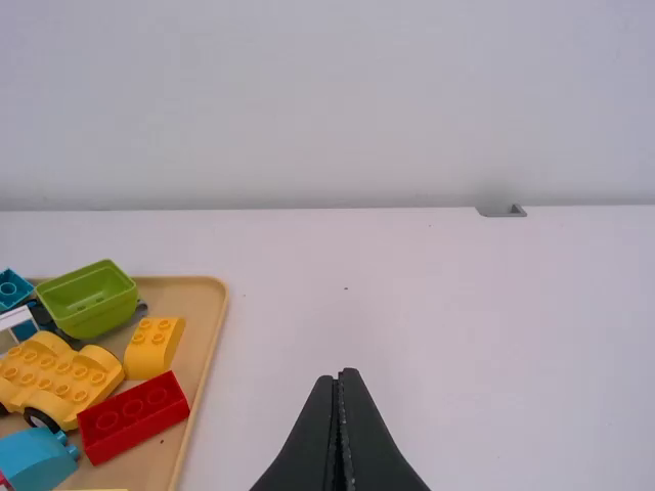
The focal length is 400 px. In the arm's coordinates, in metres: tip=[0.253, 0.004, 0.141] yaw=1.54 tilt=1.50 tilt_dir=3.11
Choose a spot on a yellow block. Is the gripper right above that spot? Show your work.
Yellow block: at (149, 350)
Spot straight below the gripper: below the image
Error right in the image ≈ -0.150 m
Error up in the image ≈ 0.169 m
Image right, in the arm's axes = (cos(yaw), sin(yaw)) = (cos(1.54), sin(1.54)) = (0.031, 1.000)
Image up, in the arm's axes = (-sin(yaw), cos(yaw)) = (-1.000, 0.031)
Move = error right × image right + error up × image up = -0.150 × (0.031, 1.000) + 0.169 × (-1.000, 0.031) = (-0.174, -0.145) m
Target = tip + move = (0.253, 0.004) + (-0.174, -0.145) = (0.079, -0.141) m
Distance to move = √((-0.174)² + (-0.145)²) = 0.226 m
Lined up (within 0.02 m)? 0.226 ≥ 0.02, so no
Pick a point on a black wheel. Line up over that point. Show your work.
Black wheel: at (41, 419)
Spot straight below the gripper: below the image
Error right in the image ≈ -0.197 m
Error up in the image ≈ 0.105 m
Image right, in the arm's axes = (cos(yaw), sin(yaw)) = (cos(1.54), sin(1.54)) = (0.031, 1.000)
Image up, in the arm's axes = (-sin(yaw), cos(yaw)) = (-1.000, 0.031)
Move = error right × image right + error up × image up = -0.197 × (0.031, 1.000) + 0.105 × (-1.000, 0.031) = (-0.111, -0.194) m
Target = tip + move = (0.253, 0.004) + (-0.111, -0.194) = (0.142, -0.190) m
Distance to move = √((-0.111)² + (-0.194)²) = 0.224 m
Already lined up (within 0.02 m)? 0.224 ≥ 0.02, so no
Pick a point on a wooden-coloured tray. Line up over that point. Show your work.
Wooden-coloured tray: at (201, 317)
Spot straight below the gripper: below the image
Error right in the image ≈ -0.130 m
Error up in the image ≈ 0.230 m
Image right, in the arm's axes = (cos(yaw), sin(yaw)) = (cos(1.54), sin(1.54)) = (0.031, 1.000)
Image up, in the arm's axes = (-sin(yaw), cos(yaw)) = (-1.000, 0.031)
Move = error right × image right + error up × image up = -0.130 × (0.031, 1.000) + 0.230 × (-1.000, 0.031) = (-0.234, -0.123) m
Target = tip + move = (0.253, 0.004) + (-0.234, -0.123) = (0.019, -0.119) m
Distance to move = √((-0.234)² + (-0.123)²) = 0.264 m
Already lined up (within 0.02 m)? 0.264 ≥ 0.02, so no
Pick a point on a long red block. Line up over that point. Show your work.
Long red block: at (133, 414)
Spot straight below the gripper: below the image
Error right in the image ≈ -0.138 m
Error up in the image ≈ 0.110 m
Image right, in the arm's axes = (cos(yaw), sin(yaw)) = (cos(1.54), sin(1.54)) = (0.031, 1.000)
Image up, in the arm's axes = (-sin(yaw), cos(yaw)) = (-1.000, 0.031)
Move = error right × image right + error up × image up = -0.138 × (0.031, 1.000) + 0.110 × (-1.000, 0.031) = (-0.114, -0.135) m
Target = tip + move = (0.253, 0.004) + (-0.114, -0.135) = (0.139, -0.131) m
Distance to move = √((-0.114)² + (-0.135)²) = 0.177 m
Already lined up (within 0.02 m)? 0.177 ≥ 0.02, so no
